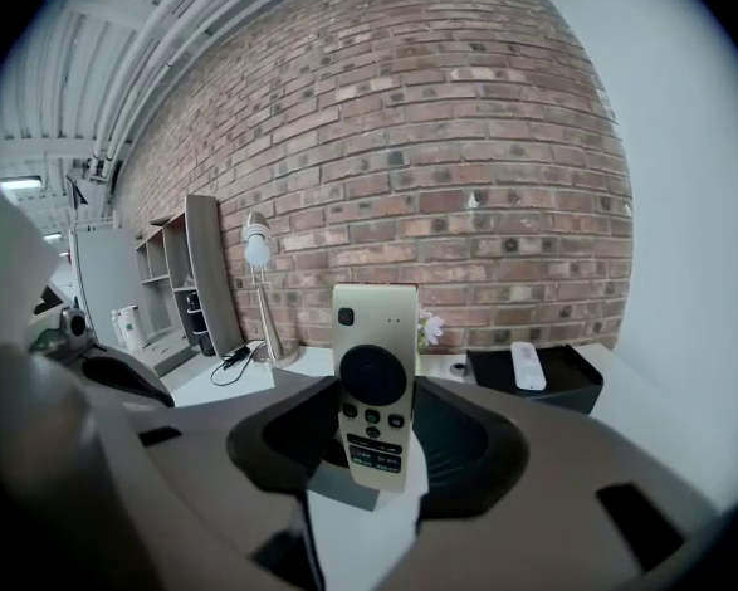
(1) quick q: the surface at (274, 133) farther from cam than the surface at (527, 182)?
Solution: yes
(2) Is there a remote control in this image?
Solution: yes
